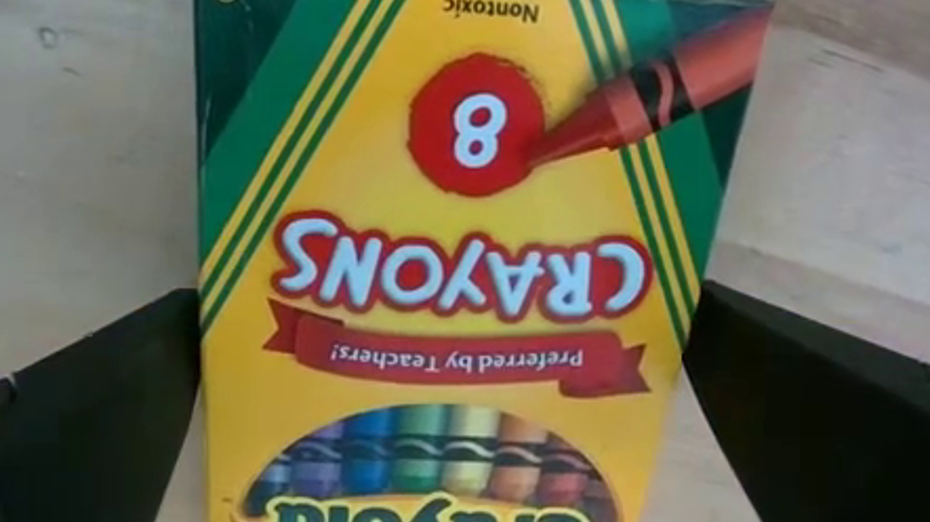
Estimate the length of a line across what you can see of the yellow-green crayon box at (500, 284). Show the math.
Physical span ≈ 6.6 cm
Opposite edges: (202, 261), (695, 299)
Span in pixels = √((695 - 202)² + (299 - 261)²) = 494 px
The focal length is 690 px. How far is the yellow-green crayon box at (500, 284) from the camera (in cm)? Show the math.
Distance from the camera = focal length × physical span / span in pixels = 690 × 6.6 / 494 = 9.2 cm
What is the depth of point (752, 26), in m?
0.08
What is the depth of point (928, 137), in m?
0.10
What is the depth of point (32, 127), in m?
0.10
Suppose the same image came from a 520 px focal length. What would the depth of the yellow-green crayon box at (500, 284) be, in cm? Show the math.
Distance from the camera = focal length × physical span / span in pixels = 520 × 6.6 / 494 = 6.9 cm
